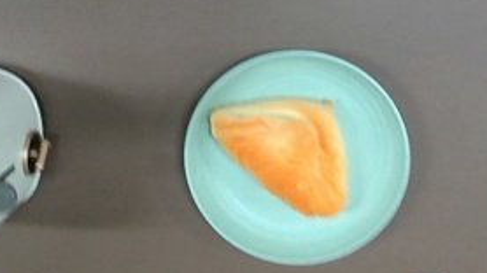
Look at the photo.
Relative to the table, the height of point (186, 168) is 1 in.
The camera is 23 in above the table.
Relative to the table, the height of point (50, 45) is 0 in.
